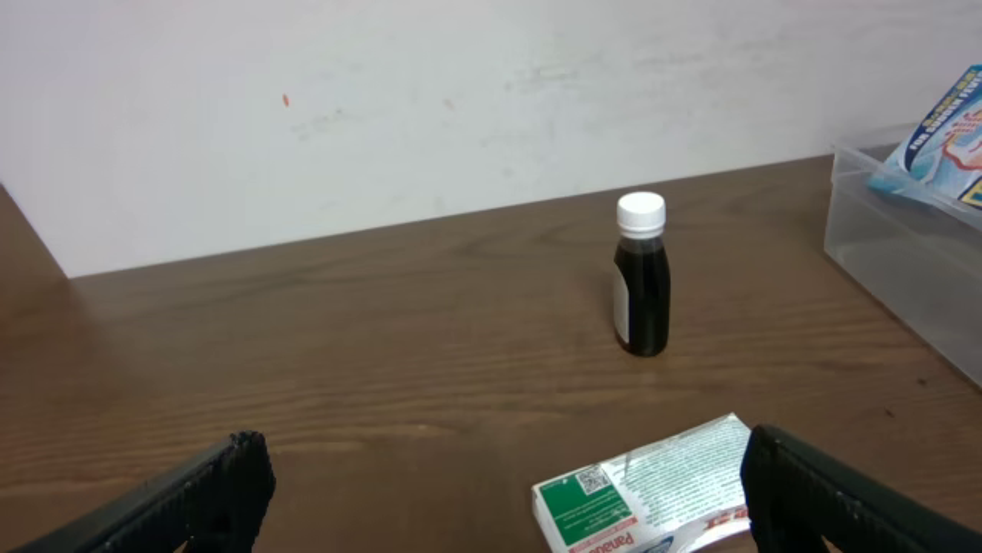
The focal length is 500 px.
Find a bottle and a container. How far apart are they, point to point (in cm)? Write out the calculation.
Bottle: at (642, 283), depth ≈ 32.9 cm
Container: at (901, 240), depth ≈ 33.6 cm
Gap across the image ≈ 18.3 cm
Depth gap = 33.6 - 32.9 = 0.7 cm
Distance = √(gap across the image² + depth gap²) = √(18.3² + 0.7²) = 18.3 cm
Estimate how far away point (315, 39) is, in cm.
50.9
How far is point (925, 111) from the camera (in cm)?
57.8
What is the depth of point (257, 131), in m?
0.555
